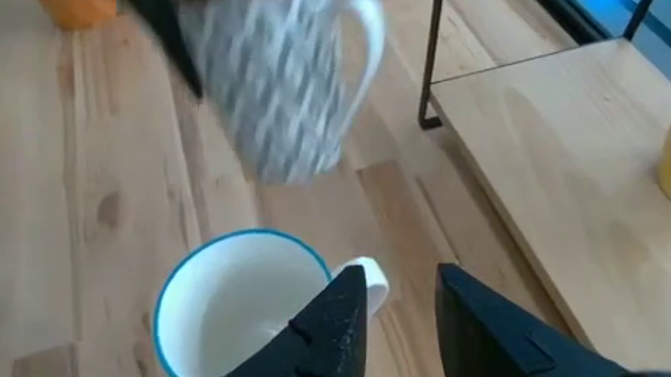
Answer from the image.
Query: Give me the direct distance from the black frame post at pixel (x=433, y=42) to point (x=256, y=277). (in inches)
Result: 8.5 in.
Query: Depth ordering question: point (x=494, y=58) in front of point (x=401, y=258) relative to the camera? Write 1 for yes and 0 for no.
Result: 0
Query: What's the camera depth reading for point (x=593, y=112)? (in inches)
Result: 14.3 in.
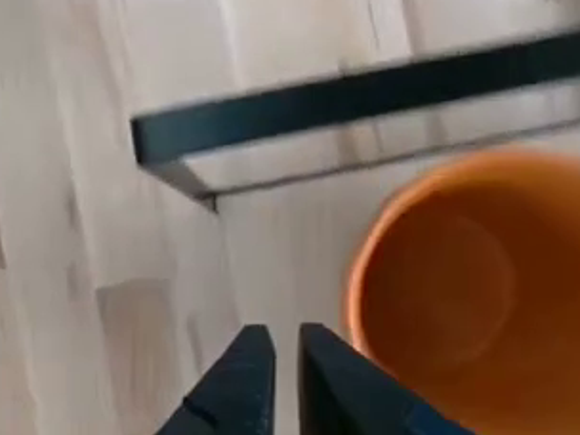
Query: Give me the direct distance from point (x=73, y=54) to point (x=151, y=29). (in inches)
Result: 1.7 in.
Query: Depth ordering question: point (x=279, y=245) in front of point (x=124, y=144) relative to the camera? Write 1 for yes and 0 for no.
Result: 1
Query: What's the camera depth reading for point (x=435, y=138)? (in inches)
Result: 12.3 in.
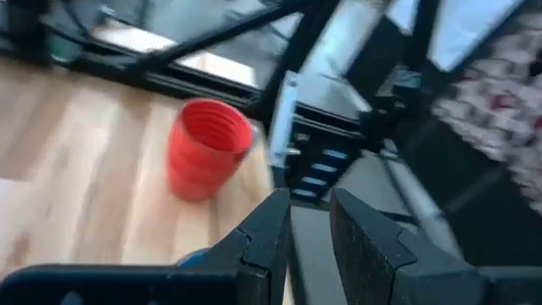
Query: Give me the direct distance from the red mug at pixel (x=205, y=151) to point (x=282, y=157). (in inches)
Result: 8.4 in.
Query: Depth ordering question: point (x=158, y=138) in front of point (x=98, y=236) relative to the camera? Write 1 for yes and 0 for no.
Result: 0
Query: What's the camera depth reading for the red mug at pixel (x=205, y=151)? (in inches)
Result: 12.8 in.
